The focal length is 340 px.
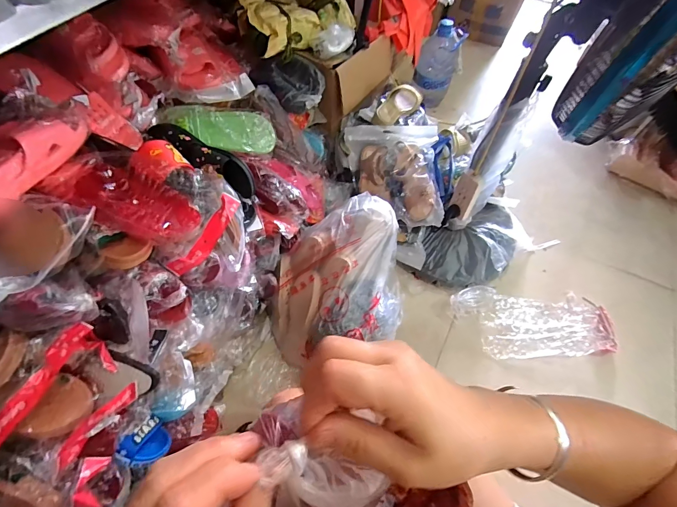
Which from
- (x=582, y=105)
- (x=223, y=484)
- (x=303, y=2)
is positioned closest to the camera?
(x=223, y=484)

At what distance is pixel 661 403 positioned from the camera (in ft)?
2.991

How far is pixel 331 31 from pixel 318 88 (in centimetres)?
14.2

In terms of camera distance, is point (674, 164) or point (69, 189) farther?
point (674, 164)

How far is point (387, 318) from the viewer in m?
0.838

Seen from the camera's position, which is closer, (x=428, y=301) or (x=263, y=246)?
(x=263, y=246)

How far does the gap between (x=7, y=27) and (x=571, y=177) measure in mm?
1519

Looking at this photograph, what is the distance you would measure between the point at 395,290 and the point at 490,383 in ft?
1.083

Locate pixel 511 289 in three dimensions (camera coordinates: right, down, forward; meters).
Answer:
(0.548, 0.114, 1.085)

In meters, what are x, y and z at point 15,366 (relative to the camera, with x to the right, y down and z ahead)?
(-0.429, 0.150, 0.457)

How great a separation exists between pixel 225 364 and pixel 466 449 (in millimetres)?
786

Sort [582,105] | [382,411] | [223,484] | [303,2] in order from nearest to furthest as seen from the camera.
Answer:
1. [223,484]
2. [382,411]
3. [582,105]
4. [303,2]

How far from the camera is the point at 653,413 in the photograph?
0.915 metres

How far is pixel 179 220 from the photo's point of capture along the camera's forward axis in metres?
0.532

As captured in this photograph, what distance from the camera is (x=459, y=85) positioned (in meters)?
1.643

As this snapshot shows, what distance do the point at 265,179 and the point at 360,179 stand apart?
13.04 inches

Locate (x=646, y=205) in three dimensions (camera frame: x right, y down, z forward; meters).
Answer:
(1.091, -0.172, 1.216)

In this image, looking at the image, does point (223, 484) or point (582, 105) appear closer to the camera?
point (223, 484)

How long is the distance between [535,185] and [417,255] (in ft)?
2.047

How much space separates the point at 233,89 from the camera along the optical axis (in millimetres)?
832

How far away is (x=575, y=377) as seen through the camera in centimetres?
92.4

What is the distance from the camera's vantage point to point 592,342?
956 mm

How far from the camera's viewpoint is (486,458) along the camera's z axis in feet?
0.628
